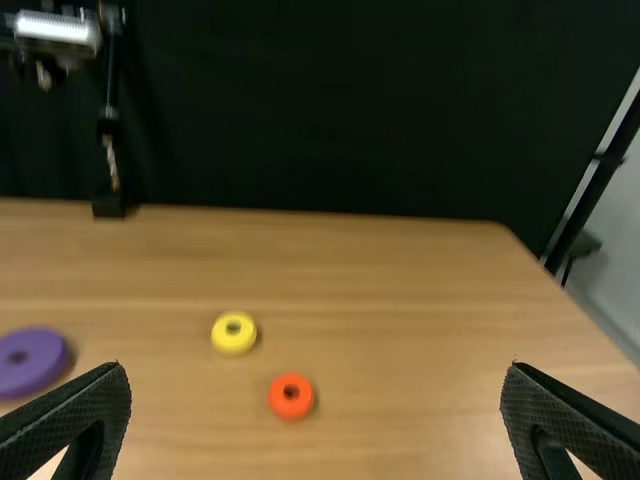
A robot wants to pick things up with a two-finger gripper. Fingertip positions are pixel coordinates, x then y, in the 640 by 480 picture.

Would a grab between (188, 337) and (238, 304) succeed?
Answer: No

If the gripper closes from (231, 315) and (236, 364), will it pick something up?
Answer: Yes

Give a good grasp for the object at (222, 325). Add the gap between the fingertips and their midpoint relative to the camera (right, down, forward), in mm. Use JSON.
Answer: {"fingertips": [[202, 340], [264, 337]], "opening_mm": 68, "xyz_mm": [-88, 108, 430]}

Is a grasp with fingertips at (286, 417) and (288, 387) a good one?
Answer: No

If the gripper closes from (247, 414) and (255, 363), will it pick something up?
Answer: No

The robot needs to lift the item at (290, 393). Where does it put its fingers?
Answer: [[258, 398], [322, 406]]

